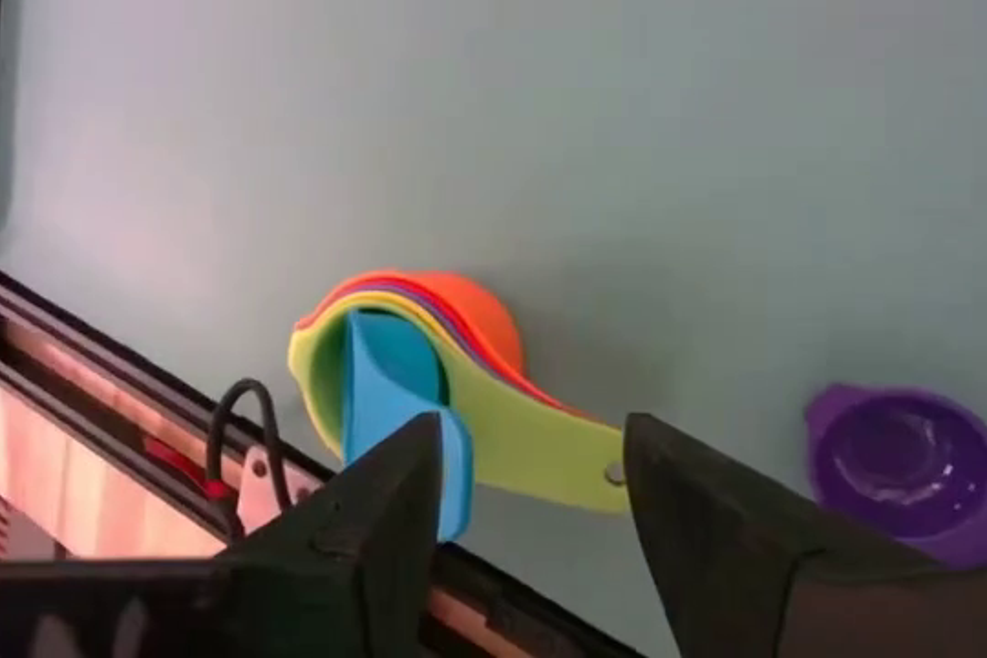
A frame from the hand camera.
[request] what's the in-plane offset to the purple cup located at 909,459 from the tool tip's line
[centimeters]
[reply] Pointing the fingers straight at the purple cup located at 909,459 calls for a shift of 13.1 centimeters to the right and 4.9 centimeters down.
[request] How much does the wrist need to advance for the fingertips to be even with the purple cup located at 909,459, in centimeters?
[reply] For the fingertips to be even with the purple cup located at 909,459, the arm must advance 7.2 centimeters.
